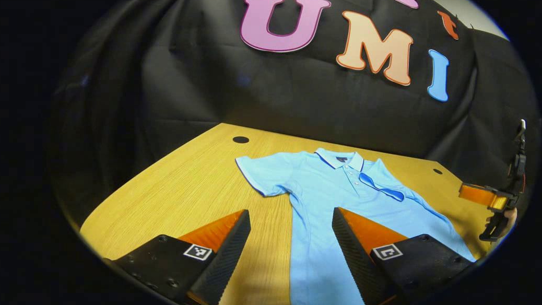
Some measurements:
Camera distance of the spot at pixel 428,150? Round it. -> 21 inches, roughly.
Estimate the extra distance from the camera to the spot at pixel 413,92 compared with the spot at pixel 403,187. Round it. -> About 5 inches further away.
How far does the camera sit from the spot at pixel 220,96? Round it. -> The camera is 22 inches from the spot at pixel 220,96.
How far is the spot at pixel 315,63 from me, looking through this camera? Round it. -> Estimated at 19 inches.
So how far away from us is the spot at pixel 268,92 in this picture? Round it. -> Looks like 21 inches.
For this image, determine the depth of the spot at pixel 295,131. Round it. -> I'd estimate 23 inches.
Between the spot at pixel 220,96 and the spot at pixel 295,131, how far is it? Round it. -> My estimate is 12 inches.
